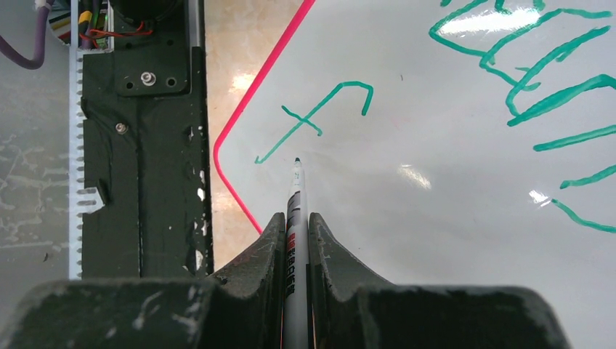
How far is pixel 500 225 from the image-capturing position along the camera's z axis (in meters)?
0.152

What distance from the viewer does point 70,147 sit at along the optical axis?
29.7 cm

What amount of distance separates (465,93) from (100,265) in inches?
12.66

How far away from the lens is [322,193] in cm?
21.4

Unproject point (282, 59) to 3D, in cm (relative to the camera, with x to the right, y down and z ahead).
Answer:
(-1.6, -7.3, 19.5)

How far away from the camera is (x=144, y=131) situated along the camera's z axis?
0.300 m

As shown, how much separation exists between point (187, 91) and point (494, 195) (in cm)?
27.4

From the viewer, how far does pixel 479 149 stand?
0.144 meters

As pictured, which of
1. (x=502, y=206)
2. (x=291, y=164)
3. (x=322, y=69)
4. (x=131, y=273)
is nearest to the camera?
(x=502, y=206)

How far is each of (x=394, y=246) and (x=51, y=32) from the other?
1.247ft

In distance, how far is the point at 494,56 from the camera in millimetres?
129

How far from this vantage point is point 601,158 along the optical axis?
0.393ft

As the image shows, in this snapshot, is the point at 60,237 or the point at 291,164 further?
the point at 60,237

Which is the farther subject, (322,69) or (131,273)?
(131,273)

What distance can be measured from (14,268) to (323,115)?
31.8cm

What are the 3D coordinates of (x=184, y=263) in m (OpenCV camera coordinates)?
(-0.115, 0.081, 0.290)

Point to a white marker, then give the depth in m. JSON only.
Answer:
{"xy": [295, 210], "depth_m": 0.138}

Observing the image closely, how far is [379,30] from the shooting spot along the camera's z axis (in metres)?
0.153
